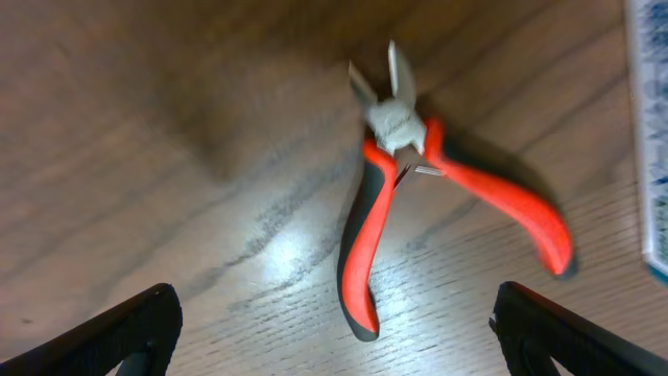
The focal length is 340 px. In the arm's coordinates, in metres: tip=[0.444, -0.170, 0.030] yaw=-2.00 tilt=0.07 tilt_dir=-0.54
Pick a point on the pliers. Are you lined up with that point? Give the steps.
Pliers: pixel (400, 130)
Where the gripper would land: (330, 240)
Offset right in the picture ≈ 0.022 m
Offset up in the picture ≈ 0.045 m
Picture right, in the arm's axes = (cos(yaw), sin(yaw)) = (cos(-2.00), sin(-2.00)) = (-0.416, -0.909)
Picture up, in the arm's axes = (-sin(yaw), cos(yaw)) = (0.909, -0.416)
Move = offset right × picture right + offset up × picture up = 0.022 × (-0.416, -0.909) + 0.045 × (0.909, -0.416) = (0.032, -0.039) m
Goal = tip + move = (0.444, -0.170) + (0.032, -0.039) = (0.476, -0.209) m
Distance to move = √(0.032² + (-0.039)²) = 0.050 m
Lined up (within 0.02 m)? 0.050 ≥ 0.02, so no
